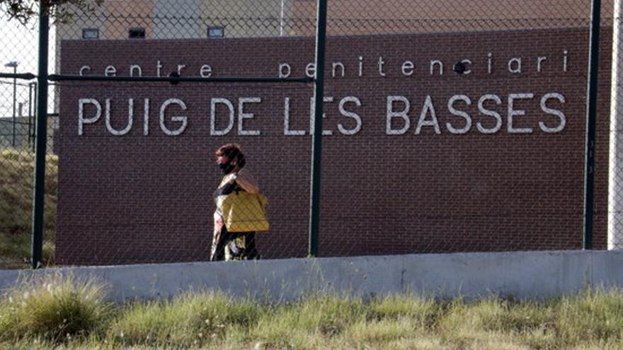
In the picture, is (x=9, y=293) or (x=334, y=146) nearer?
(x=9, y=293)

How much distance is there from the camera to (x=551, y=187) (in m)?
37.7

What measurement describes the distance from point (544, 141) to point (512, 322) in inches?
931

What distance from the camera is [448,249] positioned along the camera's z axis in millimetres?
38312

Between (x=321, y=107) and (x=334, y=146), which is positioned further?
(x=334, y=146)

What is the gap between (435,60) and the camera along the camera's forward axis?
129 ft

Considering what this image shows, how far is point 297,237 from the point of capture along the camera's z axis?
133 ft

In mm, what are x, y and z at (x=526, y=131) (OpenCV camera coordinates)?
(4127, -830, 37781)

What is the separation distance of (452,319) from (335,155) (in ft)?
84.9

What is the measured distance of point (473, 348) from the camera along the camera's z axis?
43.0 feet

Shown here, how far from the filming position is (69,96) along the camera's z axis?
42.7 metres

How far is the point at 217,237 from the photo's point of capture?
18281 millimetres

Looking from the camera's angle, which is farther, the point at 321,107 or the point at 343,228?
the point at 343,228

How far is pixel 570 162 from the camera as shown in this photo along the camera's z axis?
123 feet

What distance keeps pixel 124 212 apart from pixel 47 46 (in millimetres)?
26512

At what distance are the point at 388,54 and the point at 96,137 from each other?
6974mm

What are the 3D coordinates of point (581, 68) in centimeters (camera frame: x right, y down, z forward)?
(514, -202, 3741)

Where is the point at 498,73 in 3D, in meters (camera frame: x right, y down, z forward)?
(3.65, -1.97, 38.31)

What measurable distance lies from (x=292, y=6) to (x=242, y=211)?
25.8 m

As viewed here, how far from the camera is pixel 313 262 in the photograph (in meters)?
15.8

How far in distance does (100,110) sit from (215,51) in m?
2.80
